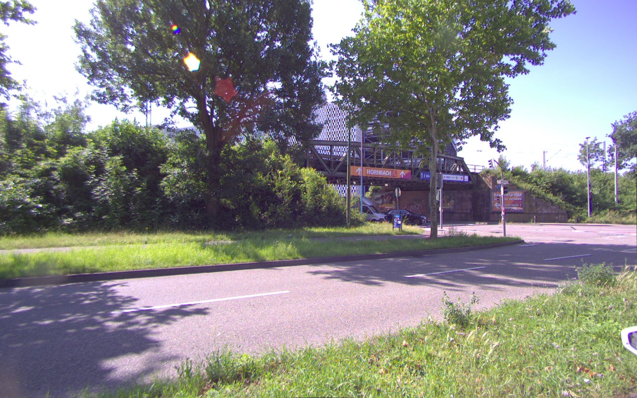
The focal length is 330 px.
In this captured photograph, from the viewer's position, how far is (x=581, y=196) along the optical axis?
4271 centimetres

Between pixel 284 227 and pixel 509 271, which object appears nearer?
pixel 509 271

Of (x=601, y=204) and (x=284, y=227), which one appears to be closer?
(x=284, y=227)

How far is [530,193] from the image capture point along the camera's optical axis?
42.6 m

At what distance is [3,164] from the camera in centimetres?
1886

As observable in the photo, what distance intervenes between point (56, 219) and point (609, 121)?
3177 inches

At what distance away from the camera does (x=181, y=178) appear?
18974 millimetres

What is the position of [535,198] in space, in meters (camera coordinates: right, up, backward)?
(27.81, 0.33, -42.29)

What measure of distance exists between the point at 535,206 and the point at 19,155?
51.3 meters

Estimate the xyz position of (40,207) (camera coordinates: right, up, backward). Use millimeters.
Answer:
(-14436, -307, -16806)

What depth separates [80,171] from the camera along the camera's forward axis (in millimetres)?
19187

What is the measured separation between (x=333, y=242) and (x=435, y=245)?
4.03 meters

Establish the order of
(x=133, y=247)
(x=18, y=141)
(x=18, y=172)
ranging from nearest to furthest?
(x=133, y=247), (x=18, y=172), (x=18, y=141)

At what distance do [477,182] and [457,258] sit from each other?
1576 inches

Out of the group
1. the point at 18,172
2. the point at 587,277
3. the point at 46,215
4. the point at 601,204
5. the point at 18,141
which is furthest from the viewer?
the point at 601,204

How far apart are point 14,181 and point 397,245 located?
19540 millimetres

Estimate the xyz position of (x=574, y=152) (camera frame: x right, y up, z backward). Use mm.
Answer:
(40110, 7420, -51758)

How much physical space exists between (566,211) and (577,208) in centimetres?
213

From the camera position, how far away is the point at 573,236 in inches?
760

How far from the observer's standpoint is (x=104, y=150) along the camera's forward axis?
72.5ft

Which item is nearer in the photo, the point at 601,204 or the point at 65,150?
the point at 65,150

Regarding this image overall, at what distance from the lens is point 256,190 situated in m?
24.0

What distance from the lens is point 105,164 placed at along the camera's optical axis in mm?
18928
